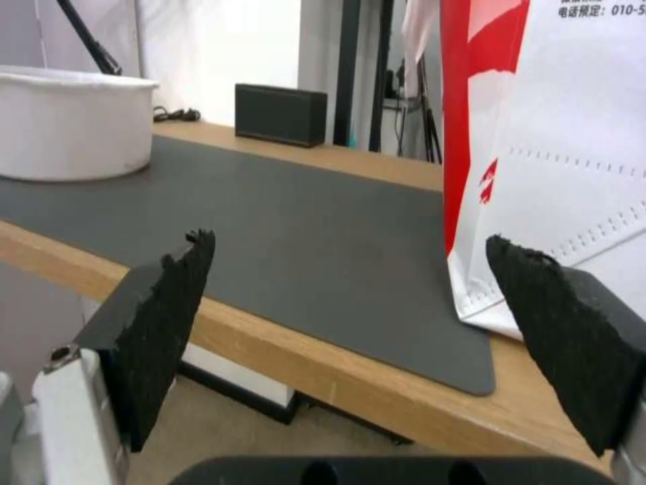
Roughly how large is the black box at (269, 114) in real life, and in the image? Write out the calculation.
Actual span: about 22.5 cm
Edges: (235, 111), (326, 120)
Apparent span = sqrt((326 - 235)^2 + (120 - 111)^2) = 91 px
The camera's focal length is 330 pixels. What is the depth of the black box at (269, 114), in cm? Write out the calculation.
Distance from the camera = focal length * actual span / apparent span = 330 * 22.5 / 91 = 81.6 cm
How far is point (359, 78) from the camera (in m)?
1.237
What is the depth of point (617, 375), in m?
0.075
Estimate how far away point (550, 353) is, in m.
0.095
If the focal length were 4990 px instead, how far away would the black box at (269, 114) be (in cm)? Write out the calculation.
Distance from the camera = focal length * actual span / apparent span = 4990 * 22.5 / 91 = 1233.8 cm
